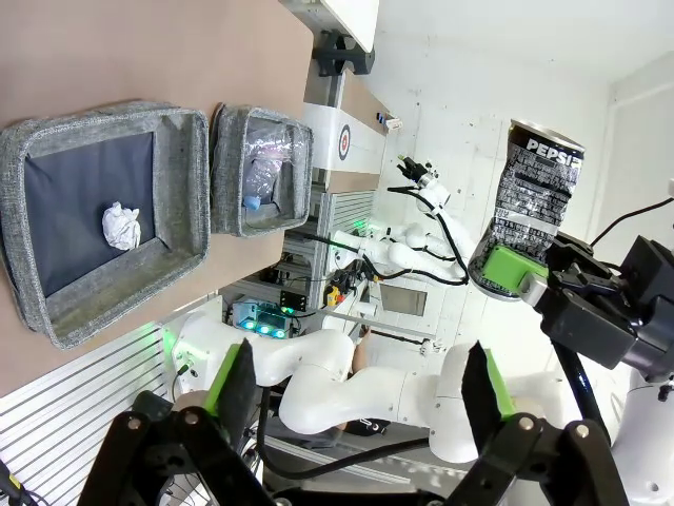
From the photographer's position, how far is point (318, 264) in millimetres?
1997

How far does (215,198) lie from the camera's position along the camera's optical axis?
0.552 metres

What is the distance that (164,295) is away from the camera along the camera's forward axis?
0.560 m

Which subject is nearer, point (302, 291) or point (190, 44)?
point (190, 44)

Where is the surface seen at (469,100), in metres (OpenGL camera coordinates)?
(1.344, 1.589, -3.402)

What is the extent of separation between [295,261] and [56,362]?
168.7 centimetres

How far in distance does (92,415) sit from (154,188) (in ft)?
1.565

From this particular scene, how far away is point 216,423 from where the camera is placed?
9.7cm

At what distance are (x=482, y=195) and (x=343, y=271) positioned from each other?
2.047 meters

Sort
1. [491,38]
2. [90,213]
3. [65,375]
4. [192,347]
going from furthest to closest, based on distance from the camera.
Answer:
[491,38], [192,347], [65,375], [90,213]

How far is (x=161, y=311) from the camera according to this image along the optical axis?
566 mm

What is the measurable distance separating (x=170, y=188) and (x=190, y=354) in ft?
1.587

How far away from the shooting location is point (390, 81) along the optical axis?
3.558 m

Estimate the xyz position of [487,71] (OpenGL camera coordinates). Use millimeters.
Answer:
(1515, 1873, -3246)

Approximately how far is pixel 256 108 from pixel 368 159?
6.094 feet

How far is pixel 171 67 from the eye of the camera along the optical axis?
42.2cm

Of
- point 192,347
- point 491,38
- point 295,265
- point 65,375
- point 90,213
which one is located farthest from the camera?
point 491,38

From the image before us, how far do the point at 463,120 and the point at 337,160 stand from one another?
240.0 centimetres

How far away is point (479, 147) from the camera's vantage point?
11.478ft

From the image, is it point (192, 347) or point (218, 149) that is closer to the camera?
point (218, 149)

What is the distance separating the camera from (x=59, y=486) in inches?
19.20

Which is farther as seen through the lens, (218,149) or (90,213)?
(218,149)

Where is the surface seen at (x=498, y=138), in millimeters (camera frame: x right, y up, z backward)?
(1634, 1212, -3415)
